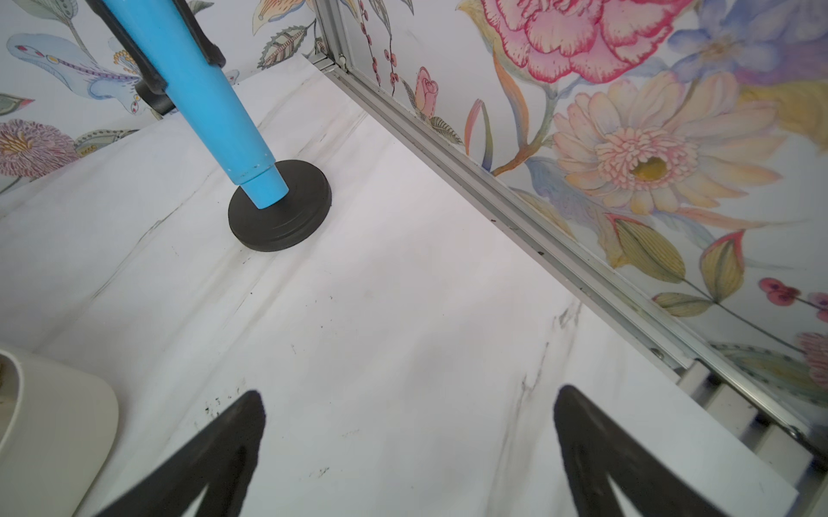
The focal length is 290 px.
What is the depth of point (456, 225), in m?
0.290
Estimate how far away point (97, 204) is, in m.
0.363
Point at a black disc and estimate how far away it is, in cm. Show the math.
Location: (277, 227)
Opposite edges: (236, 237), (325, 177)
Apparent size = √((325 - 236)² + (237 - 177)²) = 107 px
Physical size ≈ 10.8 cm
Depth = focal length · physical size / apparent size = 290 · 10.8 / 107 = 29.3 cm
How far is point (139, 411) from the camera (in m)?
0.232
